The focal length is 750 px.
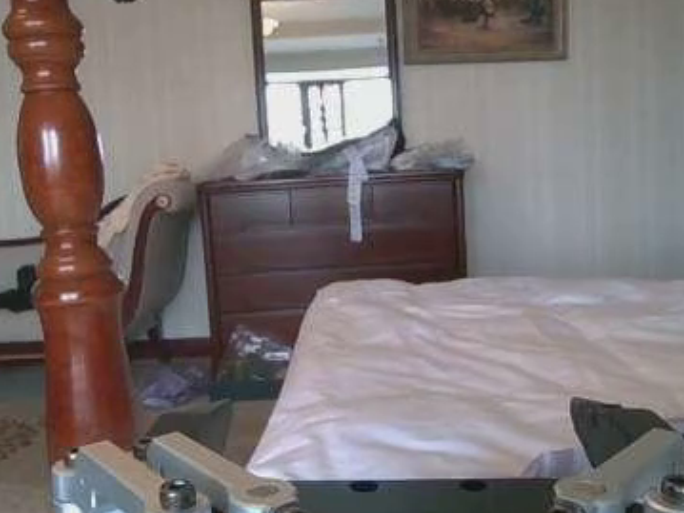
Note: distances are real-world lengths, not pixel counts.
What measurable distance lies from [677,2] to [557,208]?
1.177 metres

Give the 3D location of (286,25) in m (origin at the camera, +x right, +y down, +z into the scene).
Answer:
(-0.268, -1.130, 3.660)

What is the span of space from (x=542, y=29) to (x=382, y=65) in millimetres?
818

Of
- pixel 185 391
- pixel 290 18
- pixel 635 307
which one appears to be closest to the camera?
pixel 635 307

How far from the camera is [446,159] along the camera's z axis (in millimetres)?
3314

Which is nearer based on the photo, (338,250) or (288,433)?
(288,433)

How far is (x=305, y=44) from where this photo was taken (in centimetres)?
367.2

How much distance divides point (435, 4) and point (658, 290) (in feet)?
7.887

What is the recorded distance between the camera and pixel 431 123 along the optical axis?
3756 millimetres

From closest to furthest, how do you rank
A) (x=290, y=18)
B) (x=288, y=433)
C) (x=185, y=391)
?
1. (x=288, y=433)
2. (x=185, y=391)
3. (x=290, y=18)

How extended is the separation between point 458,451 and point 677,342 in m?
0.599

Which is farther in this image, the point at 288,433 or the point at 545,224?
the point at 545,224

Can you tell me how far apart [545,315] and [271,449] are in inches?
29.61

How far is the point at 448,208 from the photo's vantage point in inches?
130.50

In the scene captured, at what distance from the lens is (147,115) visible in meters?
3.780

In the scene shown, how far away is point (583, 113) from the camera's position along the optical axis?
12.243 feet

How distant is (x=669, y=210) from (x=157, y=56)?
106.49 inches

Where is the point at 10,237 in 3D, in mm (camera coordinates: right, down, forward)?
(-1691, -99, 3871)

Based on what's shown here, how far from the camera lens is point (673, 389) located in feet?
3.197

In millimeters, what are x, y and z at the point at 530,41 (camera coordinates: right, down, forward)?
(940, -1072, 3684)

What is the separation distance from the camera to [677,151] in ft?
12.276

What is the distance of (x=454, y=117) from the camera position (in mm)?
3750

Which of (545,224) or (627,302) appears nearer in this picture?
(627,302)
